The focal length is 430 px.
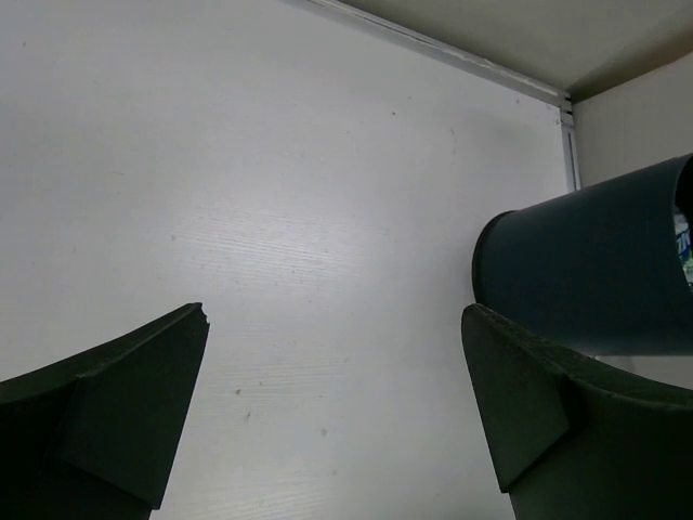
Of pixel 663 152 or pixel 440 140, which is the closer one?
pixel 440 140

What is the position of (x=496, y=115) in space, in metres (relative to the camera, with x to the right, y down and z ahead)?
(0.244, -0.251, 0.701)

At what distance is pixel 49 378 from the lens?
84mm

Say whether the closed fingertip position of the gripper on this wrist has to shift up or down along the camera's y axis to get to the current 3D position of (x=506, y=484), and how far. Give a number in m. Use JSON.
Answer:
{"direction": "down", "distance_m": 0.041}

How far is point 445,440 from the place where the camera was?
545mm

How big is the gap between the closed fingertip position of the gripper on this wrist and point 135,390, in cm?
6.8

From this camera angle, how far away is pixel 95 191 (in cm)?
41.2

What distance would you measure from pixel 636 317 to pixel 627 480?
45.0 centimetres

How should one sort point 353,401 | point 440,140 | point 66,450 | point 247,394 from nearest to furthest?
point 66,450 → point 247,394 → point 353,401 → point 440,140

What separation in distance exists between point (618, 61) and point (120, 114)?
2.675 ft

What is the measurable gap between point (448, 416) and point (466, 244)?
0.793 ft

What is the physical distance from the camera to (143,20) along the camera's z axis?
463 millimetres

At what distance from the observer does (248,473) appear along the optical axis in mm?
430

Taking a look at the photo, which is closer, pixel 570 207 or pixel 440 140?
pixel 570 207

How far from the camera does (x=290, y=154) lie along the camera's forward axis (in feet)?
1.689

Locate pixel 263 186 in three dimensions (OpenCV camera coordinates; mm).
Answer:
(-100, -92, 491)

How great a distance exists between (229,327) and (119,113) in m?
0.249

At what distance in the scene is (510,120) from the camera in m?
0.714

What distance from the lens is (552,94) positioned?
2.599ft

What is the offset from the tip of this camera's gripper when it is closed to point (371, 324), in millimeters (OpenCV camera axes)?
(33, 56, 375)

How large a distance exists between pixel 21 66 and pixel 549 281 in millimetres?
603

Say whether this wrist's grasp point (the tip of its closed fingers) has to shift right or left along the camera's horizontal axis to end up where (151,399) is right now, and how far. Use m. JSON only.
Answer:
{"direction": "left", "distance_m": 0.046}

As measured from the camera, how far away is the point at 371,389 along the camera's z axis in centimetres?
51.0

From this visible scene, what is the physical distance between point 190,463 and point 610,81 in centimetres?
93.4

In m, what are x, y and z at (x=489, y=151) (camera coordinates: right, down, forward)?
(0.225, -0.184, 0.677)

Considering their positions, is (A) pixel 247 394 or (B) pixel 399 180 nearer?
(A) pixel 247 394

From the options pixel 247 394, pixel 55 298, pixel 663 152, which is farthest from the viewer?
pixel 663 152
